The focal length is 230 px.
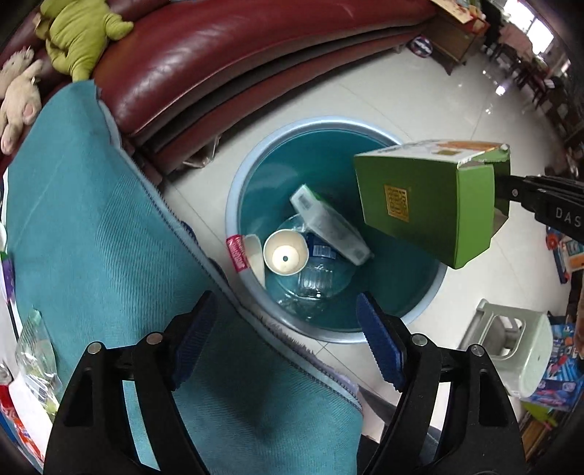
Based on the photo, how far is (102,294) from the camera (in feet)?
0.37

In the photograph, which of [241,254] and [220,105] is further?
[220,105]

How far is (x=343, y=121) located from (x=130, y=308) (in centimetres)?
26.6

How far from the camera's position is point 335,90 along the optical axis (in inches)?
30.83

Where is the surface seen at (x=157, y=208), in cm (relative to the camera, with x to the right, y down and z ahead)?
(-11.1, -2.5, 17.1)

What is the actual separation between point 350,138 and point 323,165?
0.06 m

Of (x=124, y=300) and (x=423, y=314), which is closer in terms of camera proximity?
(x=124, y=300)

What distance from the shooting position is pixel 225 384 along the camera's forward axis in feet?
0.38

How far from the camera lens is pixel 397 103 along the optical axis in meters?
0.79

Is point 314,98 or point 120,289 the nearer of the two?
point 120,289

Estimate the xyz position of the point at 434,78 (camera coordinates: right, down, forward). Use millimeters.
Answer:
(908, -978, 885)

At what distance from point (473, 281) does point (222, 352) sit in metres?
0.91

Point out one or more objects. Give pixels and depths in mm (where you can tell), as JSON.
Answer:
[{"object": "blue bin", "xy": [234, 205], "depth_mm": 203}, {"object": "teal-covered table", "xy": [91, 227]}]

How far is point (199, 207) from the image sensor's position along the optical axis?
25.72 inches

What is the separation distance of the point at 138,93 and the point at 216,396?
47.2 cm

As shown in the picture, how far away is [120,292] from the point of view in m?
0.11

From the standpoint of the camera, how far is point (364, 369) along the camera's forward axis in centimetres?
56.3

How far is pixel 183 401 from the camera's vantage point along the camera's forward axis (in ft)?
0.34
